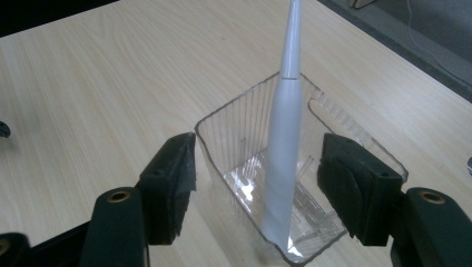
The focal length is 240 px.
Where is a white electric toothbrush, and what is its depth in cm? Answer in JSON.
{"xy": [284, 150], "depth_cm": 16.9}
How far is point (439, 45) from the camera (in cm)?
135.8
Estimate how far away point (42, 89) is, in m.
0.31
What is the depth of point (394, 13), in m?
1.49
